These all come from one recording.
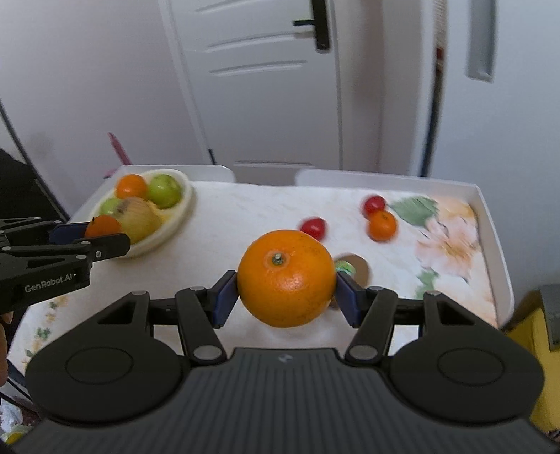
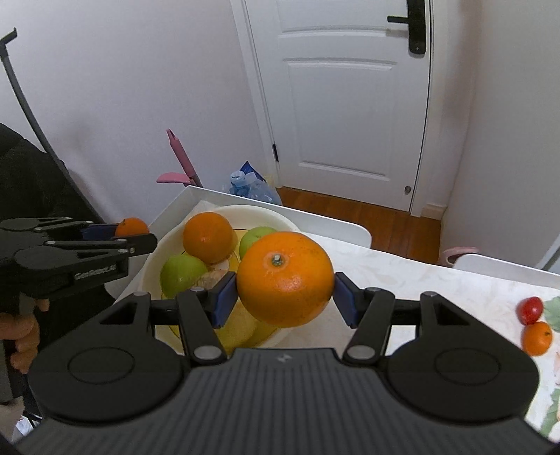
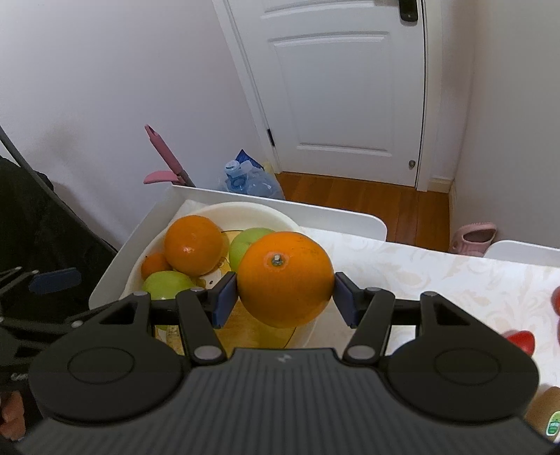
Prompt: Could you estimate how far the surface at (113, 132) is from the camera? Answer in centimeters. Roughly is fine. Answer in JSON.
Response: {"value_cm": 63}

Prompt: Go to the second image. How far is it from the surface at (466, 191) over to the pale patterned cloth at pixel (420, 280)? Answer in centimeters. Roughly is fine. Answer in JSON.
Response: {"value_cm": 80}

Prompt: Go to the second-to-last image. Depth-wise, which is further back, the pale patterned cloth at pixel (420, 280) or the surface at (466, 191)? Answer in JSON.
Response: {"value": "surface at (466, 191)"}

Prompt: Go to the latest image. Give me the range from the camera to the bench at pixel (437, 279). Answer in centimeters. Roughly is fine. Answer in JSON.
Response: {"value_cm": 20}

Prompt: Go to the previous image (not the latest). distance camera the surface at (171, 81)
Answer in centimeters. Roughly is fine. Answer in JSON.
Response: {"value_cm": 78}

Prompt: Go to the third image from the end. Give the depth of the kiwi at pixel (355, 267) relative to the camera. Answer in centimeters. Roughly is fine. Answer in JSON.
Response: {"value_cm": 25}

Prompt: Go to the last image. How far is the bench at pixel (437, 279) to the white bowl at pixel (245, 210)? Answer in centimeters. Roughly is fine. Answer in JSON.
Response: {"value_cm": 20}

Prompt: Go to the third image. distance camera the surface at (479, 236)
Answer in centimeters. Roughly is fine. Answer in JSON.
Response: {"value_cm": 50}

